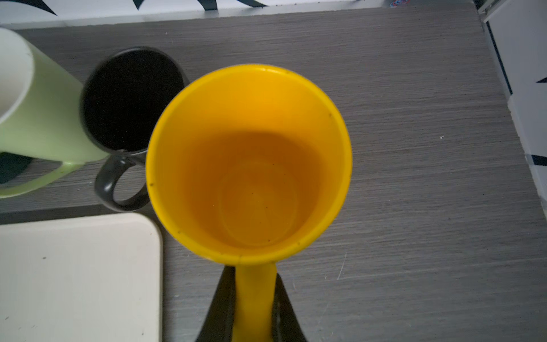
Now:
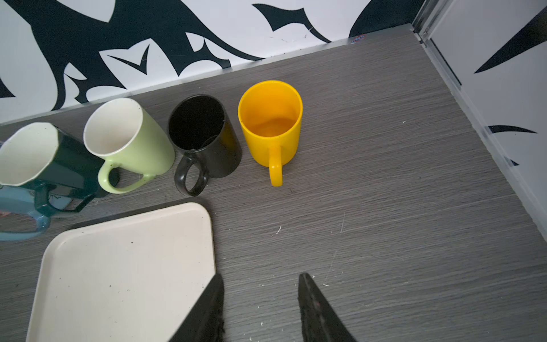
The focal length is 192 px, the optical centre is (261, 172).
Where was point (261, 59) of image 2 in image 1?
[263, 6]
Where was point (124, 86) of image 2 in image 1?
[51, 10]
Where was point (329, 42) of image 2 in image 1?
[359, 0]
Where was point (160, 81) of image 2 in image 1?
[108, 11]
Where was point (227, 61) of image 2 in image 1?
[213, 0]
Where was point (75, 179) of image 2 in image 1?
out of view
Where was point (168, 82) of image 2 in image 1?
[121, 16]
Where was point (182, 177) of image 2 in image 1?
[108, 186]
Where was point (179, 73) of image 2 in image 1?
[138, 5]
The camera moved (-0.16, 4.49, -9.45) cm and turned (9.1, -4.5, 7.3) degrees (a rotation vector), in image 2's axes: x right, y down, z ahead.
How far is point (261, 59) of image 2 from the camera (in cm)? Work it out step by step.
In image 1: (263, 6)
Lens distortion: small, but non-square pixels can throw off triangulation
Estimated depth ≈ 42.8 cm
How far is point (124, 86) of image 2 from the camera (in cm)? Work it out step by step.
In image 1: (51, 10)
Lens distortion: small, but non-square pixels can throw off triangulation
Estimated depth ≈ 43.2 cm
